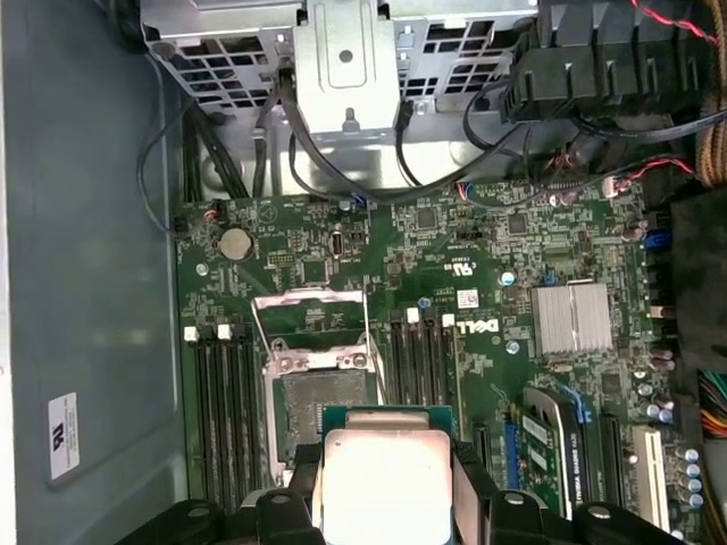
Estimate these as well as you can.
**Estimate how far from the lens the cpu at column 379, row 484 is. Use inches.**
5.8

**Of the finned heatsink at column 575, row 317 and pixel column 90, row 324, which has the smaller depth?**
pixel column 90, row 324

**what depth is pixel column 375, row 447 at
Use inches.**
5.7

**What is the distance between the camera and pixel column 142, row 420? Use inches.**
9.4

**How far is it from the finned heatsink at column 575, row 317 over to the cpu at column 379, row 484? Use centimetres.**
18.8

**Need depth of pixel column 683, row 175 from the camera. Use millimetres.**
258

